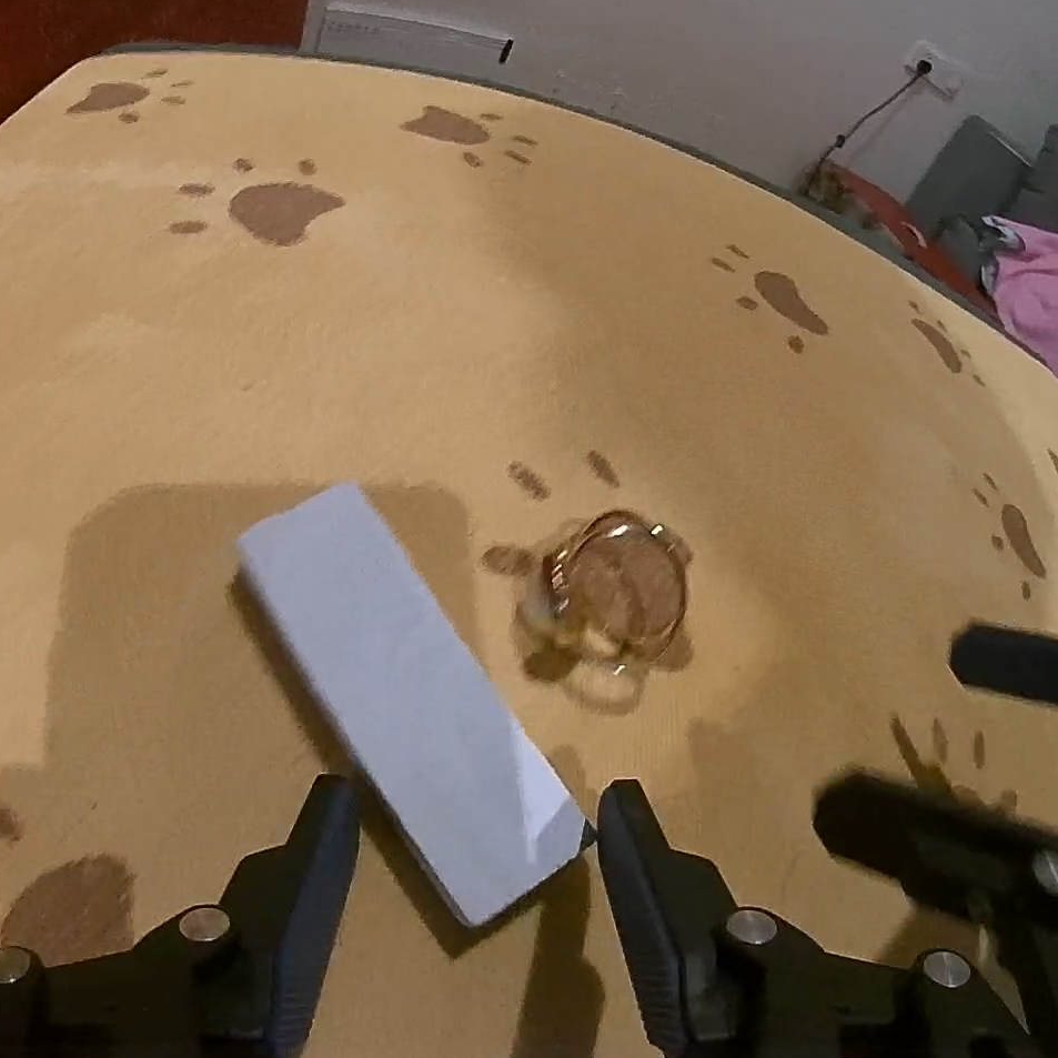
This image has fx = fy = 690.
**Question:** How wide does the small pale blue-white rectangular block located at column 486, row 814 measure?
**Answer:** ~2.8 cm

